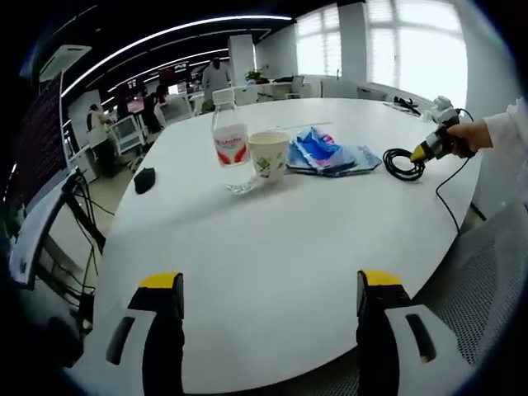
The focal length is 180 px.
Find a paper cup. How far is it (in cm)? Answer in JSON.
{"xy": [268, 146], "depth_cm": 27.0}
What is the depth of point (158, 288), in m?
0.075
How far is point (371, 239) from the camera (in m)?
0.209
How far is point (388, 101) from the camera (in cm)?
189.8
